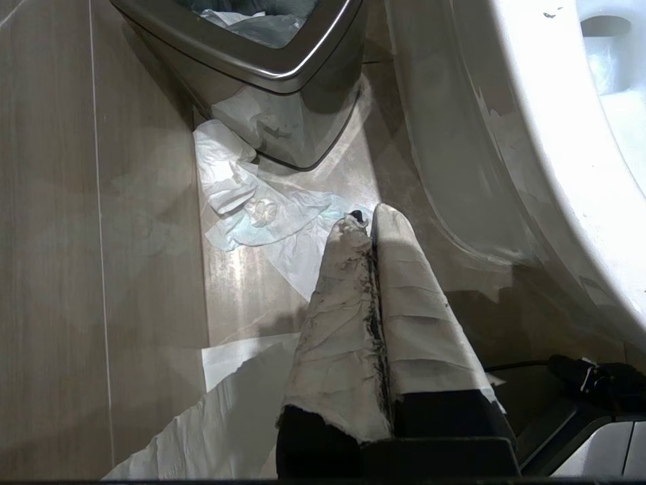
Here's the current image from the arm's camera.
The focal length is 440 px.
How far apart are the steel-rimmed bin at (272, 61) and point (234, 333) in real space, point to point? Roughly is fine. Estimated: 43 centimetres.
Find the distance between point (113, 320) and point (191, 290). Roughly is fine. Just about 22 centimetres.
Compared with point (599, 234), is the steel-rimmed bin at (272, 61) farther from the camera? (Y/N) Y
Work out how far point (233, 273) is from the camera's viewpoint. Roughly is fine. Close to 70 centimetres.
